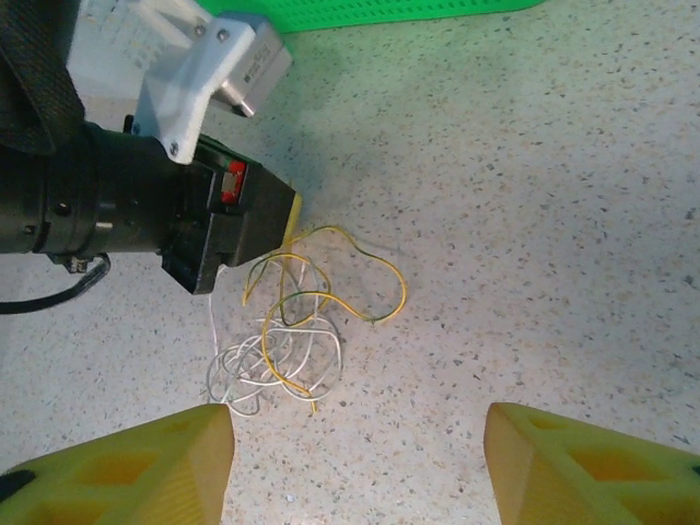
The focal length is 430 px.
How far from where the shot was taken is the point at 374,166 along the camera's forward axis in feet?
0.936

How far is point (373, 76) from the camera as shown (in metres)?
0.309

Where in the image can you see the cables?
[286,328]

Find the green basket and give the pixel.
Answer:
(373, 11)

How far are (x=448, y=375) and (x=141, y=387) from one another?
0.778ft

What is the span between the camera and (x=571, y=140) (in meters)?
0.231

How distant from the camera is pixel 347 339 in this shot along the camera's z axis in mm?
258

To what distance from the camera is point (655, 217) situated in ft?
0.662

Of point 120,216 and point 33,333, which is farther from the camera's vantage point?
point 33,333

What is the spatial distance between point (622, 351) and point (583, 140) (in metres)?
0.112

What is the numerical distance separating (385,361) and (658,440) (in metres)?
0.129

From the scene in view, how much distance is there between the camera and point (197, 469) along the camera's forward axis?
0.076 meters

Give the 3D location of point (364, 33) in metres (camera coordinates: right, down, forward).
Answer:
(0.010, -0.179, 0.326)

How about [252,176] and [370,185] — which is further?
[370,185]

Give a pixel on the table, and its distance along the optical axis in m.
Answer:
(525, 197), 0.233 m

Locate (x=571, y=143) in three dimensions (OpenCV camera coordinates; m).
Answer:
(0.119, -0.067, 0.230)

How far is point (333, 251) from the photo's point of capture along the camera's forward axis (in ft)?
0.923

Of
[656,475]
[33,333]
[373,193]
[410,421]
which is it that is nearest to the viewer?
[656,475]

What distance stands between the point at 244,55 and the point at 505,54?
0.549 ft

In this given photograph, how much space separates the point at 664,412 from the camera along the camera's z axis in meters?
0.179
